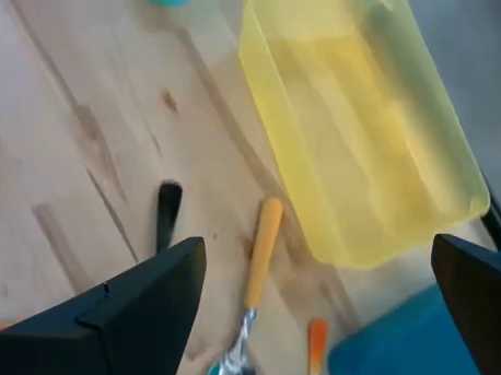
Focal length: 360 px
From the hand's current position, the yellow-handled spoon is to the left.
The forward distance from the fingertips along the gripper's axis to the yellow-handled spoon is 4.3 inches.
